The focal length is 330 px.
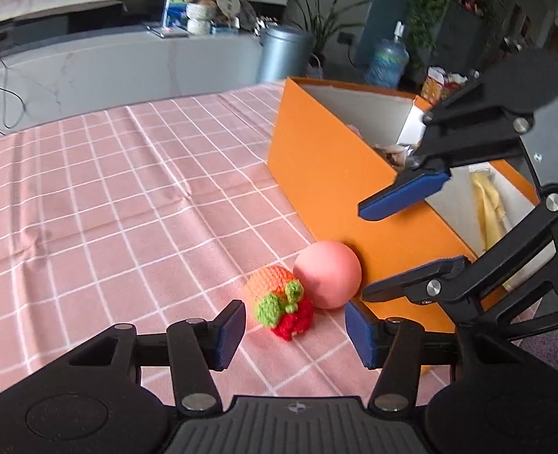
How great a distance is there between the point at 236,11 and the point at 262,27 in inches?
6.80

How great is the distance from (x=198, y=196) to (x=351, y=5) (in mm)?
2213

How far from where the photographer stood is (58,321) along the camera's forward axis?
0.19m

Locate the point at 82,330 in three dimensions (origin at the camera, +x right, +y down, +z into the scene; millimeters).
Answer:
(-139, 72, 192)

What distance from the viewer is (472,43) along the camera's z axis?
2390 millimetres

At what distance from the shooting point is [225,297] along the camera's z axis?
0.24 meters

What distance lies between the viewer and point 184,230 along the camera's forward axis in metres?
0.28

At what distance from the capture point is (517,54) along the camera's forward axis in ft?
0.40

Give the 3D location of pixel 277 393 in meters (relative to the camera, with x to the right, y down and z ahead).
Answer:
(-0.002, 0.107, 0.192)

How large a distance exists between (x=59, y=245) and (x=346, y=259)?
240mm

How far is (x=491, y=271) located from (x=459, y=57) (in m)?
3.25

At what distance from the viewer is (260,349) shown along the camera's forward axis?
0.21 m

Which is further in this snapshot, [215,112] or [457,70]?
[457,70]

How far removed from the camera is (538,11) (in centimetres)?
296.0

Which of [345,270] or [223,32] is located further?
[223,32]

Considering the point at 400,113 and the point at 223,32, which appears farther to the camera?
the point at 223,32

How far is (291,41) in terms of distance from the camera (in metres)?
1.37

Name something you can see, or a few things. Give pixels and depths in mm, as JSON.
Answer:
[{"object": "pink soft ball", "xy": [327, 275], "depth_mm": 227}, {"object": "yellow cloth", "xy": [487, 208], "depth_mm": 273}, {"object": "orange box", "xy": [329, 173], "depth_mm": 278}, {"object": "checked cloth", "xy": [97, 208], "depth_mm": 280}, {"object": "grey cylinder bin", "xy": [284, 52], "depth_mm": 1406}]
